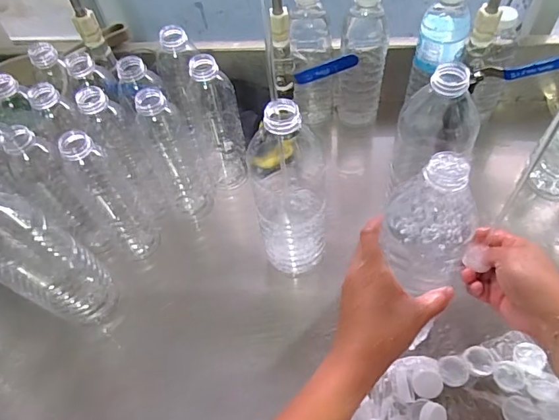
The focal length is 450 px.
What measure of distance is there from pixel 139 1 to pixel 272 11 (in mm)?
315

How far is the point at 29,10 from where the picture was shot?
2.714 ft

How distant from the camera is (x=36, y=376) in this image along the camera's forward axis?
1.854 feet

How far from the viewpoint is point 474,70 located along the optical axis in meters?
0.57

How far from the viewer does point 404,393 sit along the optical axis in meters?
0.47

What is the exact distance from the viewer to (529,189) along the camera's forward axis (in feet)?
2.02

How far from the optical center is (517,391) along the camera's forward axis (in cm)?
47.2

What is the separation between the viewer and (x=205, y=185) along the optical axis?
2.135ft

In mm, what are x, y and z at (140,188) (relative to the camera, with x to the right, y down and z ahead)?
(-185, -28, 597)

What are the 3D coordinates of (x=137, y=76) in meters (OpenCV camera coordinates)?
(-0.165, -0.155, 0.525)

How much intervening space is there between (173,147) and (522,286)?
42.6 cm

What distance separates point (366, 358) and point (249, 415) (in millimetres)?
259

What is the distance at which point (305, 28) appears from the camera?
585 millimetres

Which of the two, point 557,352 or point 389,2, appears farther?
point 389,2

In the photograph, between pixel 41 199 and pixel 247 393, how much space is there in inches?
13.83

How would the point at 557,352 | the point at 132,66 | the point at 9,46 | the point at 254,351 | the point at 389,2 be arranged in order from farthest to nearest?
the point at 9,46 → the point at 389,2 → the point at 254,351 → the point at 132,66 → the point at 557,352

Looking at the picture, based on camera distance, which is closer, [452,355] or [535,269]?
[535,269]

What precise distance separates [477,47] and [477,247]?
0.858ft

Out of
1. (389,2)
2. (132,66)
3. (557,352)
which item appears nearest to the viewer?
(557,352)

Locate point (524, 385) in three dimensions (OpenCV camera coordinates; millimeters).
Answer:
(258, 184, 474)

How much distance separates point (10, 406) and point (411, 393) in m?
0.47

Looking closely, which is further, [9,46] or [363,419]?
[9,46]

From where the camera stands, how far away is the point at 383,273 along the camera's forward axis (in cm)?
39.1
